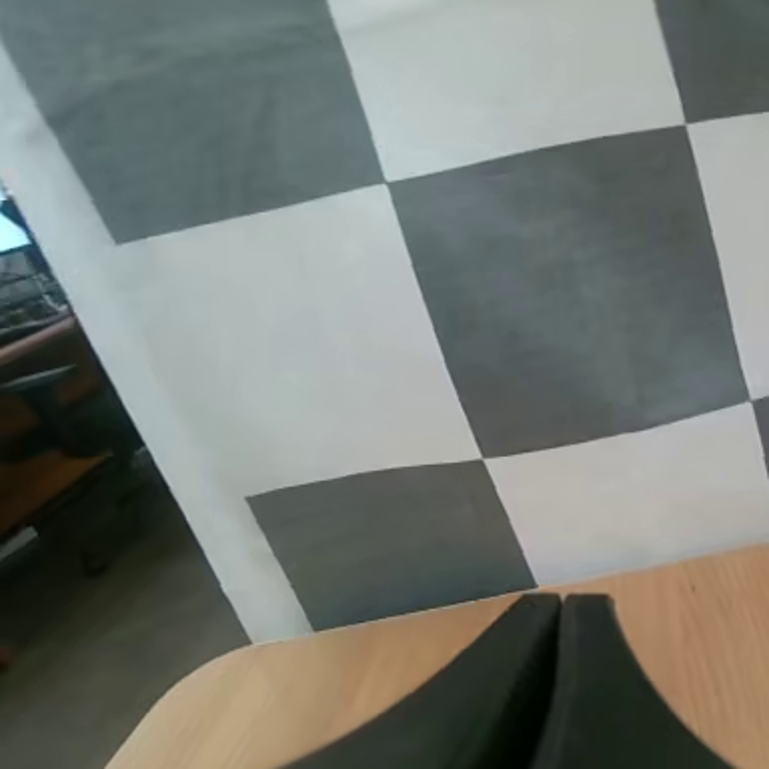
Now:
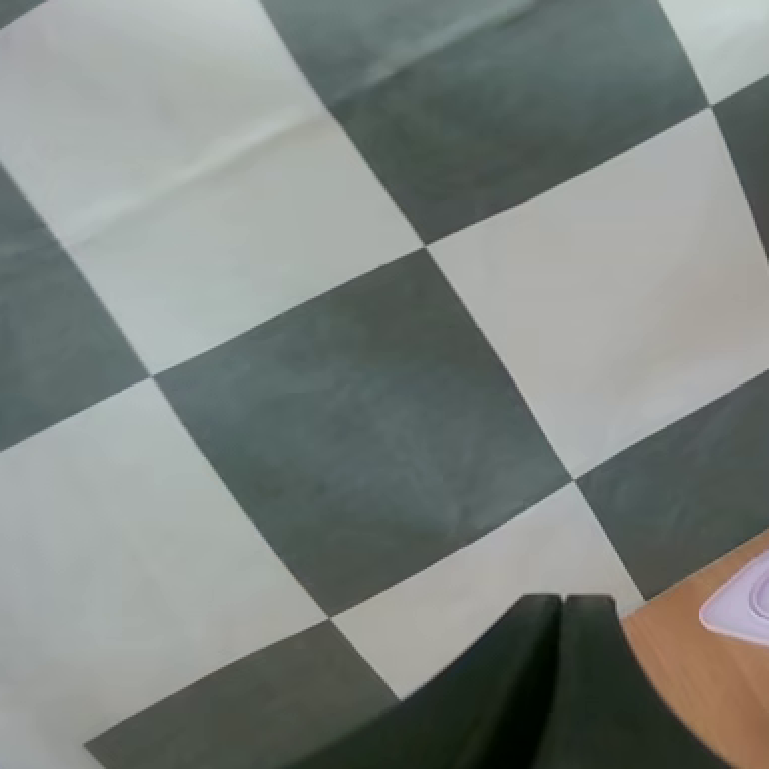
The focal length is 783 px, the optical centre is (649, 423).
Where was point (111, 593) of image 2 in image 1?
[298, 375]
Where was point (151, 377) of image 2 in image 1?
[385, 183]
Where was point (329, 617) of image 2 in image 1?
[483, 458]
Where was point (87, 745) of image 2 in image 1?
[247, 499]
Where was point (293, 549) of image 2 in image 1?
[469, 386]
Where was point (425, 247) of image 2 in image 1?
[686, 125]
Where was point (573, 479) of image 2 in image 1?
[751, 400]
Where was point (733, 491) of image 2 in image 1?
out of view
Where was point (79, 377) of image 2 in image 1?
[321, 164]
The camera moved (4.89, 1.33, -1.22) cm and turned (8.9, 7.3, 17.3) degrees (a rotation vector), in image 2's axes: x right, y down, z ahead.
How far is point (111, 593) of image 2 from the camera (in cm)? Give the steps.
In image 1: (298, 375)
Lens distortion: too large to triangulate
Estimated depth ≈ 40.4 cm
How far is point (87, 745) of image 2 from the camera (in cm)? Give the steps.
In image 1: (247, 499)
Lens distortion: too large to triangulate
Estimated depth ≈ 42.8 cm
